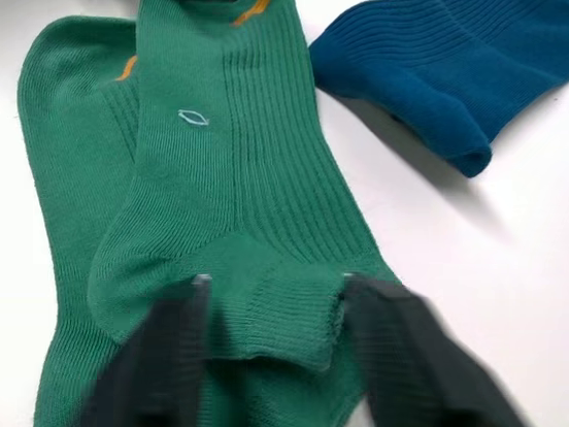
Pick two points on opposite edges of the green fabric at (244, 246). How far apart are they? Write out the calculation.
Real size ≈ 10.5 cm
Opposite edges: (53, 255), (373, 240)
Size in pixels = √((373 − 53)² + (255 − 240)²) = 320 px
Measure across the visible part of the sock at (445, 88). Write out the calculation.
Real size ≈ 9.8 cm
Opposite edges: (325, 88), (548, 88)
Size in pixels = 548 − 325 = 223 px
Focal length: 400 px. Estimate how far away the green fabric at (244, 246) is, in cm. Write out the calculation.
Depth = focal length × real size / size in pixels = 400 × 10.5 / 320 = 13.1 cm
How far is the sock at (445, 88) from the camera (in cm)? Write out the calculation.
Depth = focal length × real size / size in pixels = 400 × 9.8 / 223 = 17.6 cm
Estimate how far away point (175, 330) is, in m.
0.07
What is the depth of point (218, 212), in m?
0.14
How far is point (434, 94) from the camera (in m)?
0.15
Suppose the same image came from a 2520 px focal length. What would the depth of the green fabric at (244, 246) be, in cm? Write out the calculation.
Depth = focal length × real size / size in pixels = 2520 × 10.5 / 320 = 82.7 cm
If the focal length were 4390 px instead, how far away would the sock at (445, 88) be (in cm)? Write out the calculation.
Depth = focal length × real size / size in pixels = 4390 × 9.8 / 223 = 192.9 cm
